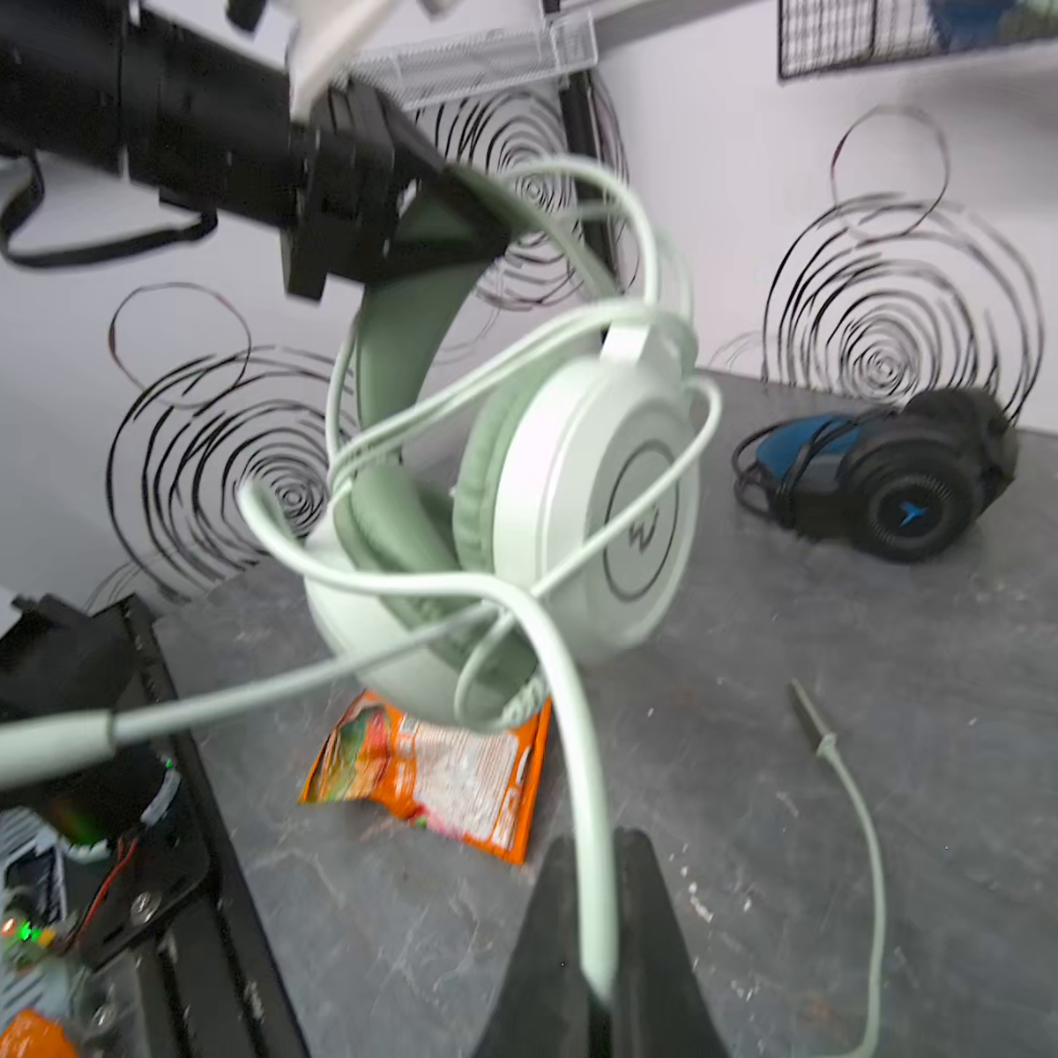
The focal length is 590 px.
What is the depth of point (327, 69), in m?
0.215
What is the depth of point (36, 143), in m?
0.201
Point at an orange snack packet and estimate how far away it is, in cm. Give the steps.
Location: (451, 780)
Opposite edges: (335, 725), (538, 784)
Apparent span = √((538 − 335)² + (784 − 725)²) = 211 px
Actual span ≈ 13.8 cm
Distance = focal length × actual span / apparent span = 590 × 13.8 / 211 = 38.6 cm
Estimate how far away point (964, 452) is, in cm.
41.3
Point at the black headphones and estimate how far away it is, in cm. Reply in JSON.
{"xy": [887, 479], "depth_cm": 42.5}
